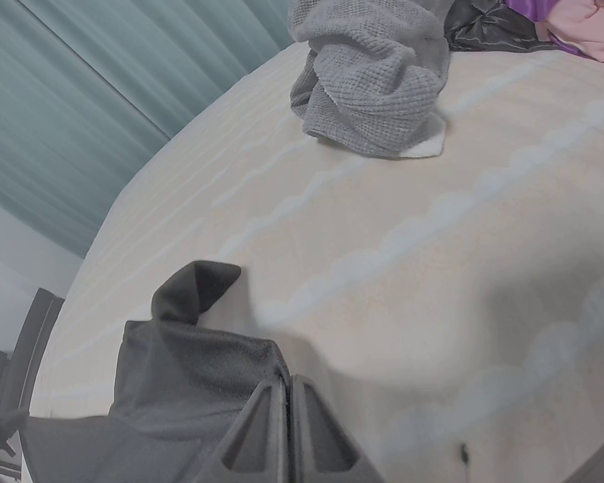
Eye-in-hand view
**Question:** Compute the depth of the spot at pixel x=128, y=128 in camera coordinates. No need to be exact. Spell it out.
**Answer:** forty-four inches

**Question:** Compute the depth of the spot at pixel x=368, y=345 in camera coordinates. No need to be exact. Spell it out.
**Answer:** four inches

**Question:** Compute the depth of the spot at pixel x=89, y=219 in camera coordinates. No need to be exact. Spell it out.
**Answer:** fifty-nine inches

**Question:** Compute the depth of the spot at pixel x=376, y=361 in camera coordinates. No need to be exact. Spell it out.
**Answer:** four inches

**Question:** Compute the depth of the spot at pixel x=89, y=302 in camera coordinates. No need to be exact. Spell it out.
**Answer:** fourteen inches

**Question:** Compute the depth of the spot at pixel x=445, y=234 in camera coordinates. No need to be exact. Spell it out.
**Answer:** four inches

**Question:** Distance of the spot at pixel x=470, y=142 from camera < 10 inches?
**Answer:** yes

